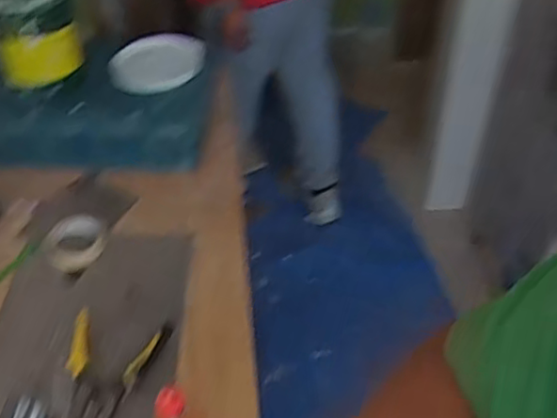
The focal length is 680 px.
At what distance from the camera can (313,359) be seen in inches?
68.29

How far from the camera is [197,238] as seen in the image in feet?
3.913

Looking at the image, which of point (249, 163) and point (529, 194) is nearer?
point (529, 194)

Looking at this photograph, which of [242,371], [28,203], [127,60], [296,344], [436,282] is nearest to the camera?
[242,371]

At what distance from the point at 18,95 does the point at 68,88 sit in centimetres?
10.6

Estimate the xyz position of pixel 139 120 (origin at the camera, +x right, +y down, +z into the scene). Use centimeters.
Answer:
(-26.7, -17.1, 129.3)

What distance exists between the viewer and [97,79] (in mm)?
1331

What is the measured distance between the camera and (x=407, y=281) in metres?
1.935

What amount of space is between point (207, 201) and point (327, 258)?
0.744m

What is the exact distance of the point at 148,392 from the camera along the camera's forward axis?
94.9cm

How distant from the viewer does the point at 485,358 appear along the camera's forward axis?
14.50 inches

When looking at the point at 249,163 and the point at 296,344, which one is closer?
the point at 296,344

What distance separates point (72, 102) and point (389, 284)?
3.406ft

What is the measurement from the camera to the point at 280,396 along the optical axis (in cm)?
163.5

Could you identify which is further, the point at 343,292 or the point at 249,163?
the point at 249,163

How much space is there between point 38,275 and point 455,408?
34.49 inches

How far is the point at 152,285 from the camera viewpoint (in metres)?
1.151

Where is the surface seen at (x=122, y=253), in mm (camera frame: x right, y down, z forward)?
(-269, 77, 1163)

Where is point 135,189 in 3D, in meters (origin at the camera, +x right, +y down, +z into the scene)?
(-0.268, -0.036, 1.258)

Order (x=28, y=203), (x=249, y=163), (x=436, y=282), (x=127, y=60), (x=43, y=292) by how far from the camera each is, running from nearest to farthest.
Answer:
(x=43, y=292) < (x=28, y=203) < (x=127, y=60) < (x=436, y=282) < (x=249, y=163)

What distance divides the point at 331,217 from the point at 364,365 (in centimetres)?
53.0

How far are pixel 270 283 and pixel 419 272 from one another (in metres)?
0.419

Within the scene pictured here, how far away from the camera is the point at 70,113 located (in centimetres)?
127.3
